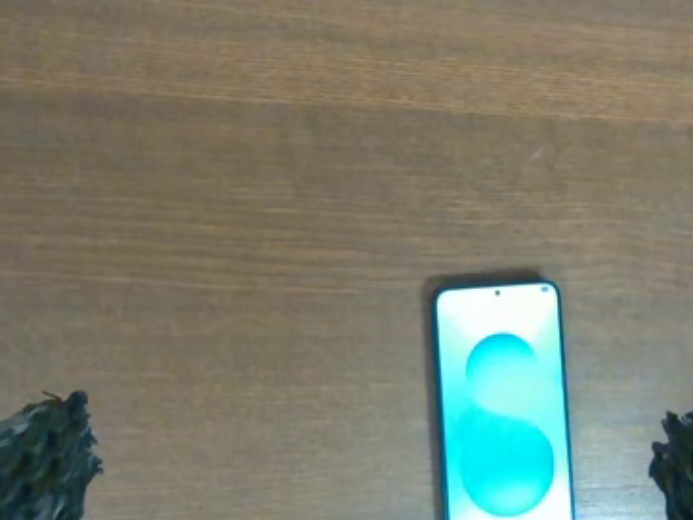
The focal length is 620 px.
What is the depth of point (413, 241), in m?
0.36
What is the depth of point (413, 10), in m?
0.37
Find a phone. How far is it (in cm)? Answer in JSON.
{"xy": [497, 324], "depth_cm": 35.2}
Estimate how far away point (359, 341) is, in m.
0.35
